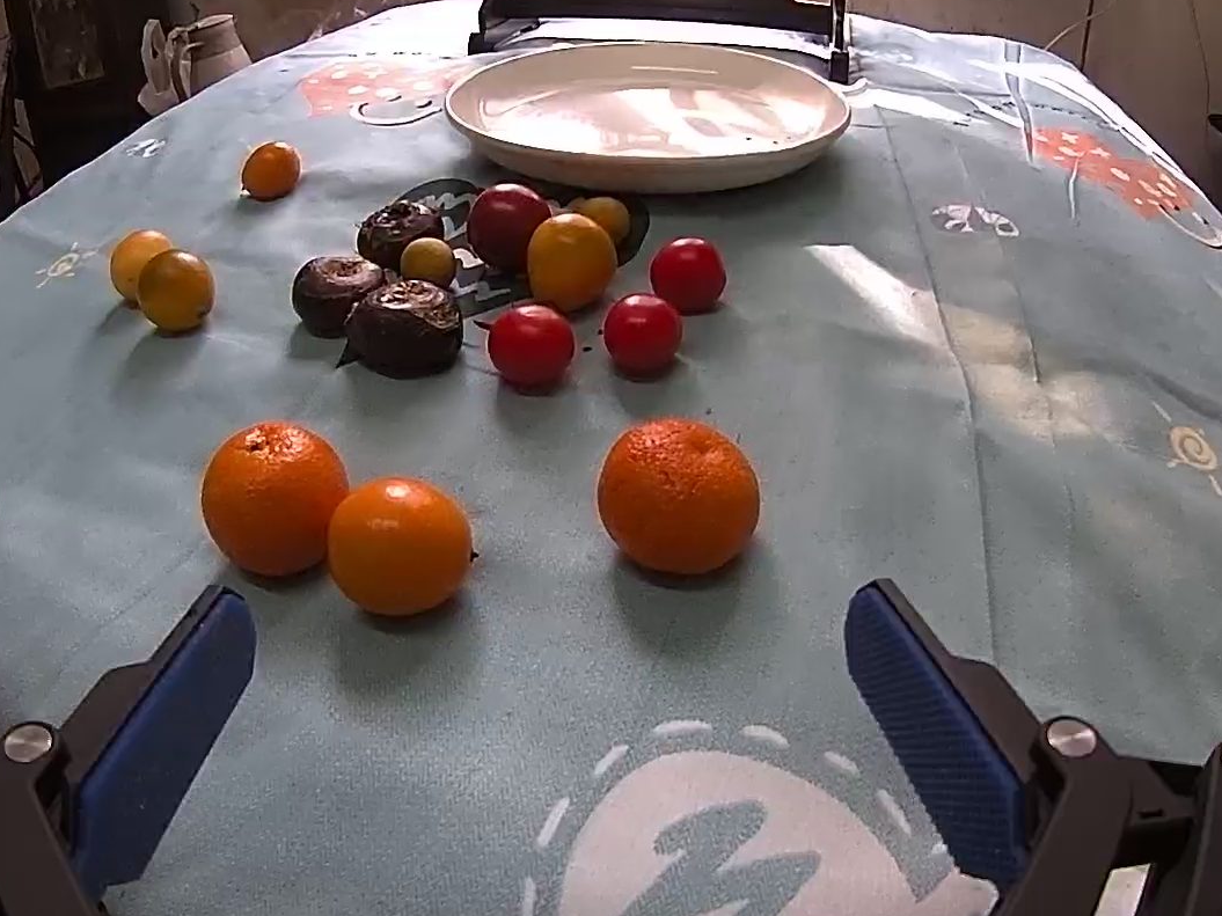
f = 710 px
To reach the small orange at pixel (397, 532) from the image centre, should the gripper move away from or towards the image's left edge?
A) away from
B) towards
B
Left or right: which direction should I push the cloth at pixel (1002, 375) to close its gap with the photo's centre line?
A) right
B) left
B
